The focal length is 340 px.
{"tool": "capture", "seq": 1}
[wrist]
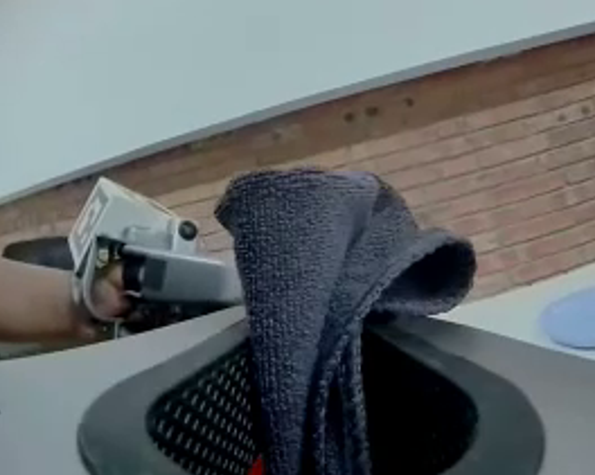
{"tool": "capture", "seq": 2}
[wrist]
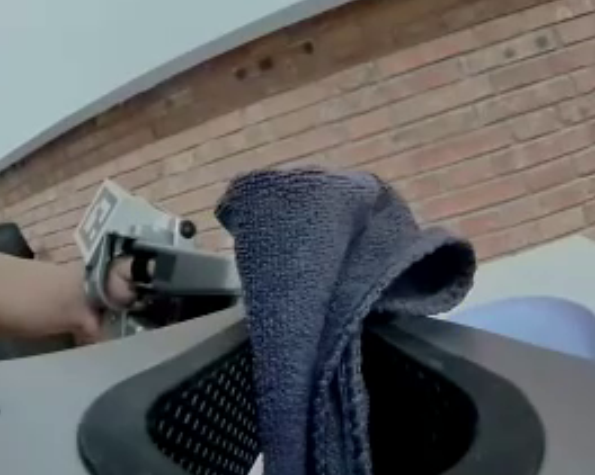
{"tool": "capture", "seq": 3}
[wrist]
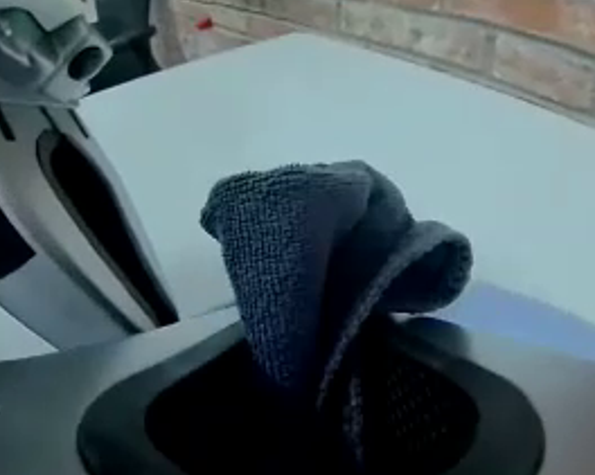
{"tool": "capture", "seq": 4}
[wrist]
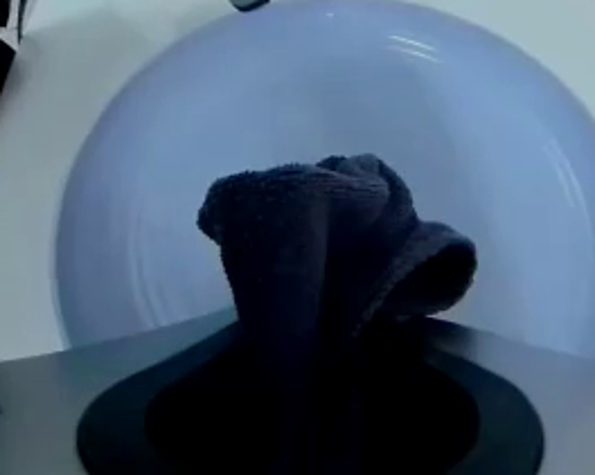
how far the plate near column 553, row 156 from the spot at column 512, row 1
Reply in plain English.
The straight-line distance between the plate near column 553, row 156 and the spot at column 512, row 1 is 8.3 inches.

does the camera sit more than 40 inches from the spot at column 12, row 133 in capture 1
Yes

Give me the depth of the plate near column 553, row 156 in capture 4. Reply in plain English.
Measured from the camera, the plate near column 553, row 156 in capture 4 is 5.7 inches away.

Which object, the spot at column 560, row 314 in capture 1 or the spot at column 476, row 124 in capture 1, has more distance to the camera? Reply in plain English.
For the spot at column 560, row 314 in capture 1 versus the spot at column 476, row 124 in capture 1, the deeper object is the spot at column 476, row 124 in capture 1.

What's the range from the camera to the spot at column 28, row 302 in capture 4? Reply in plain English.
The spot at column 28, row 302 in capture 4 is at a depth of 5.9 inches.

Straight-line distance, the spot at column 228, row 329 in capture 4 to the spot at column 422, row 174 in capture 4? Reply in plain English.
The Euclidean distance from the spot at column 228, row 329 in capture 4 to the spot at column 422, row 174 in capture 4 measures 4.8 inches.

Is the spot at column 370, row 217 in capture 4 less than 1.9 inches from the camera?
No

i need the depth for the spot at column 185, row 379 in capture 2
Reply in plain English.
The distance between the lens and the spot at column 185, row 379 in capture 2 is 2.9 inches.

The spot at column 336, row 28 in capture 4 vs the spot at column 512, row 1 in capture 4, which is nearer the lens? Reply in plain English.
Looking at the spot at column 336, row 28 in capture 4 and the spot at column 512, row 1 in capture 4, what sits nearer the lens is the spot at column 336, row 28 in capture 4.

